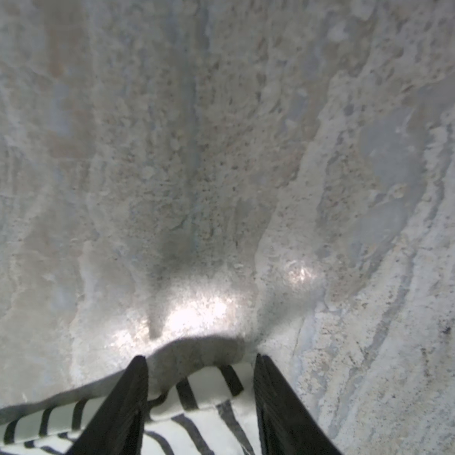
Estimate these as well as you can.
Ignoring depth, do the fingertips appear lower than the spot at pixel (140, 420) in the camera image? No.
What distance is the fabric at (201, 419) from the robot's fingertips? The distance separating the fabric at (201, 419) from the fingertips is 2.5 centimetres.
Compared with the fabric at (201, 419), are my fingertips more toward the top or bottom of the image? The fingertips are closer to the top edge than the fabric at (201, 419).
